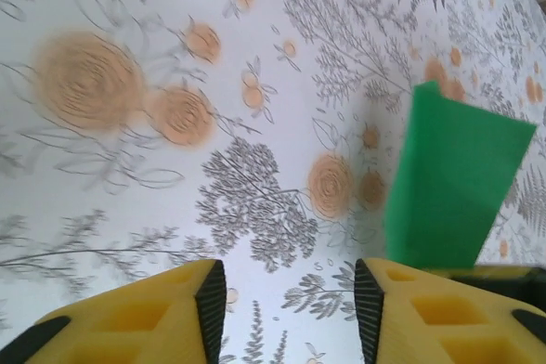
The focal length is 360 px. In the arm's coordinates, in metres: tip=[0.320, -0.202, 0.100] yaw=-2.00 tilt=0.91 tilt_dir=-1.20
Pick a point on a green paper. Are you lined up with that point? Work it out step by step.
Green paper: at (452, 179)
Going straight down, the gripper lands at: (159, 244)
Error right in the image ≈ 0.148 m
Error up in the image ≈ 0.028 m
Image right, in the arm's axes = (cos(yaw), sin(yaw)) = (cos(-2.00), sin(-2.00)) = (-0.416, -0.909)
Image up, in the arm's axes = (-sin(yaw), cos(yaw)) = (0.909, -0.416)
Move = error right × image right + error up × image up = 0.148 × (-0.416, -0.909) + 0.028 × (0.909, -0.416) = (-0.036, -0.146) m
Goal = tip + move = (0.320, -0.202) + (-0.036, -0.146) = (0.284, -0.348) m
Distance to move = √((-0.036)² + (-0.146)²) = 0.150 m
Lined up (within 0.02 m)? 0.150 ≥ 0.02, so no
